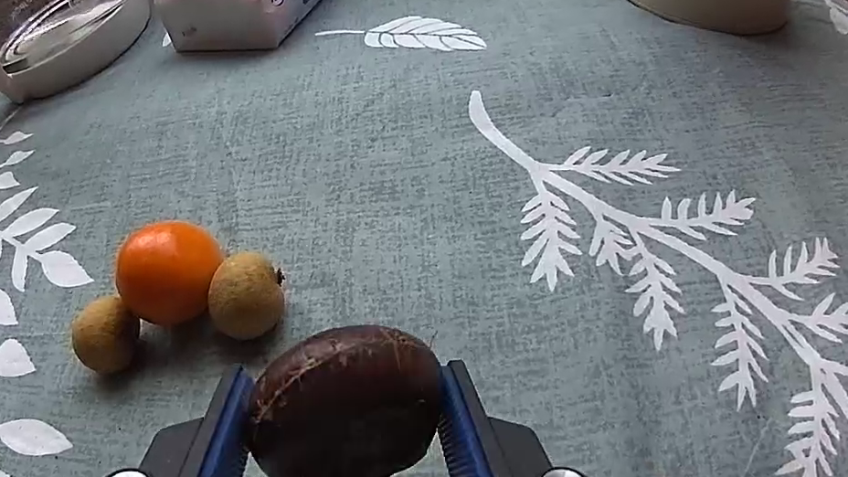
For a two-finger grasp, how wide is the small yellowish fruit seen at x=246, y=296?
25 mm
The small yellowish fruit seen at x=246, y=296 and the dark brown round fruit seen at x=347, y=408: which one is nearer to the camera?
the dark brown round fruit
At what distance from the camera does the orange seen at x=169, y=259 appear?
187 mm
